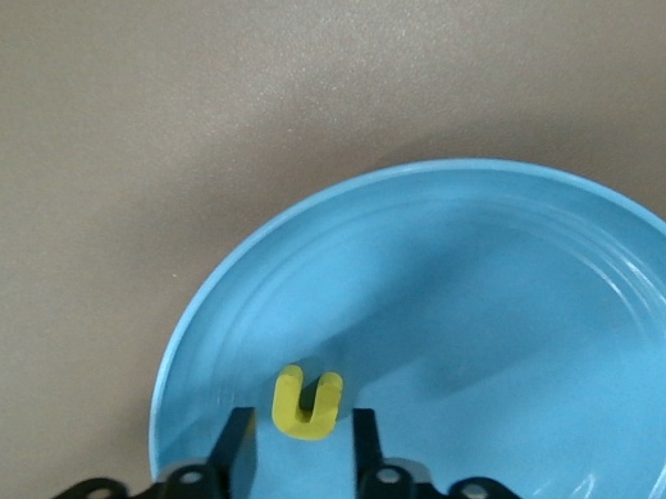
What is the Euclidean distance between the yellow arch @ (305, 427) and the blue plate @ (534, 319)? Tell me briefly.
My estimate is 9 cm.
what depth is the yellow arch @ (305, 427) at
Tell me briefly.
About 17 cm.
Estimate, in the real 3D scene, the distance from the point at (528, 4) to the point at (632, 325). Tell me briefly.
Best guess: 11 cm.
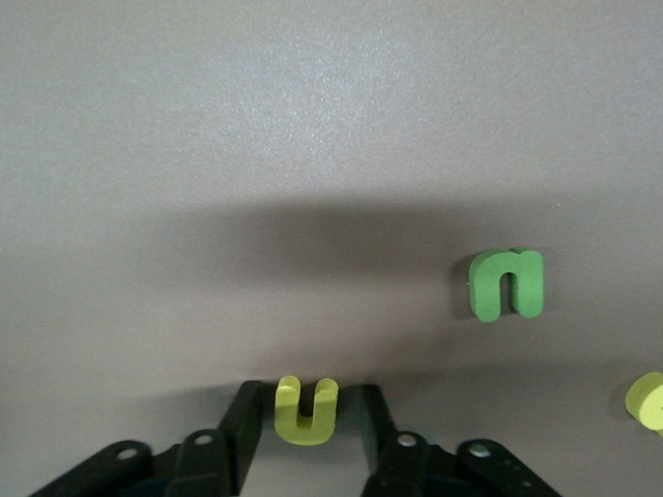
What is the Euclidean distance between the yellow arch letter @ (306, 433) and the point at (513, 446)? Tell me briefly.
My estimate is 8 cm.
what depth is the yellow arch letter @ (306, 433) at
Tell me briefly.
About 15 cm.
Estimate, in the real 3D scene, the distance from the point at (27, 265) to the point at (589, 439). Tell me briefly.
Best guess: 22 cm.
